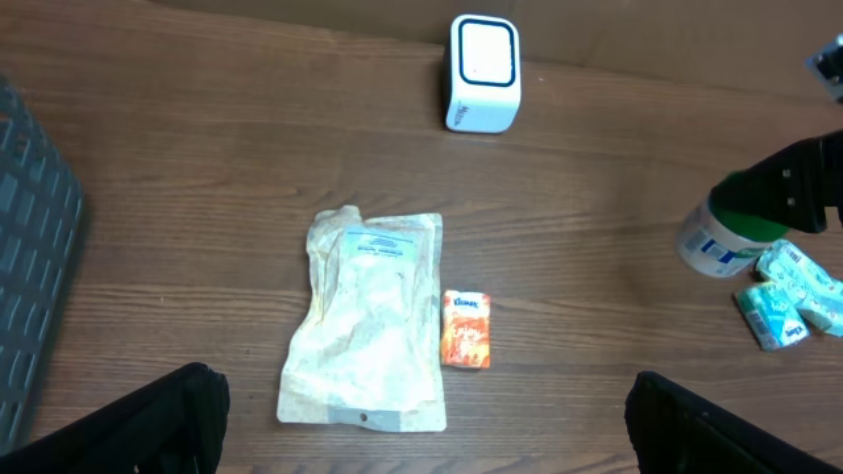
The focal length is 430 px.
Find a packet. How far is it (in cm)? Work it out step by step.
Position in the image: (466, 304)
Edges: (464, 292), (464, 366)
Span in pixels = 366 − 292 = 74 px
True span ≈ 7.4 cm
Distance = focal length × true span ÷ span in pixels = 430 × 7.4 ÷ 74 = 43.0 cm
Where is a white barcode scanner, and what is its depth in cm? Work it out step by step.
Position in the image: (481, 78)
Edges: (444, 73), (519, 73)
Span in pixels = 519 − 444 = 75 px
True span ≈ 9.3 cm
Distance = focal length × true span ÷ span in pixels = 430 × 9.3 ÷ 75 = 53.3 cm
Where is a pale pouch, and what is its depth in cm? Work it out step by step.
Position in the image: (361, 375)
Edges: (360, 426), (379, 217)
Span in pixels = √((379 − 360)² + (426 − 217)²) = 210 px
True span ≈ 21.4 cm
Distance = focal length × true span ÷ span in pixels = 430 × 21.4 ÷ 210 = 43.8 cm
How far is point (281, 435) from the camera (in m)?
0.391
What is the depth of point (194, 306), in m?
0.419
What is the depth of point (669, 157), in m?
0.622
